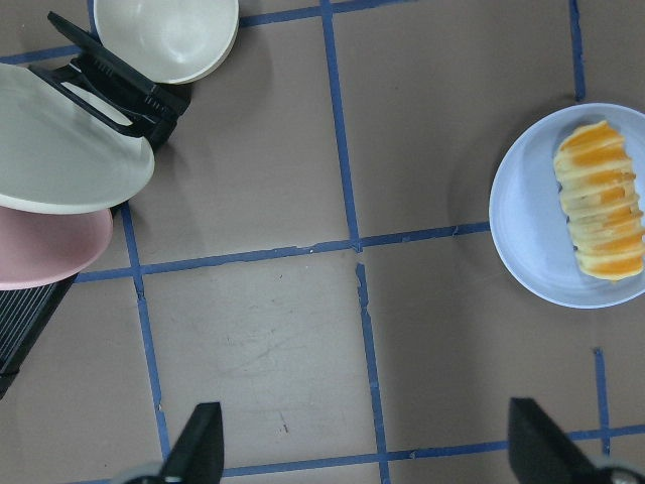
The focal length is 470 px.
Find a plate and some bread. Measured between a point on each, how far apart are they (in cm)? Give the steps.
Plate: pixel (534, 246), depth ~ 48.0 cm
Bread: pixel (592, 163), depth ~ 42.9 cm
Gap in the image plane ~ 8.2 cm
Depth gap = 48.0 - 42.9 = 5.1 cm
Distance = sqrt(gap in the image plane**2 + depth gap**2) = sqrt(8.2**2 + 5.1**2) = 9.7 cm
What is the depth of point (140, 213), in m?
0.497
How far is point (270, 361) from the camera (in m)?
0.507
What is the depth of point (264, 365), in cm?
50.8
